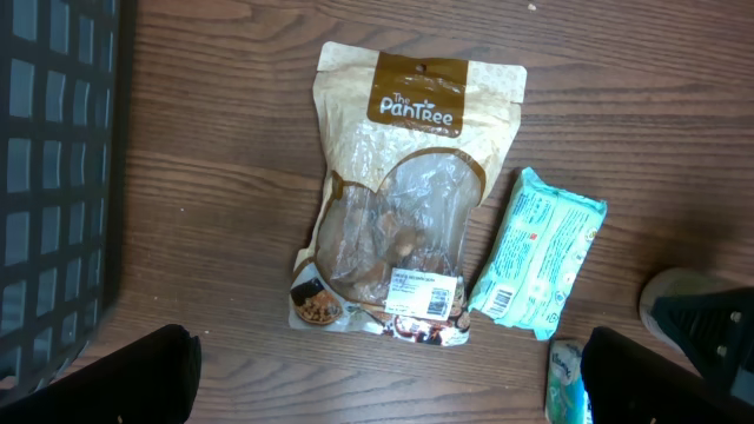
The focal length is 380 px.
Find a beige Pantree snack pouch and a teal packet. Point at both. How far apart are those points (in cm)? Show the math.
Beige Pantree snack pouch: at (420, 116), depth ≈ 28.0 cm
Teal packet: at (554, 218), depth ≈ 29.2 cm
Offset across the image ≈ 12.9 cm
Depth offset = 29.2 - 28.0 = 1.2 cm
Total distance = √(offset across the image² + depth offset²) = √(12.9² + 1.2²) = 13.0 cm
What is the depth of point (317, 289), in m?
0.297
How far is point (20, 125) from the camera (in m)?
0.180
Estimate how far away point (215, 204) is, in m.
0.312
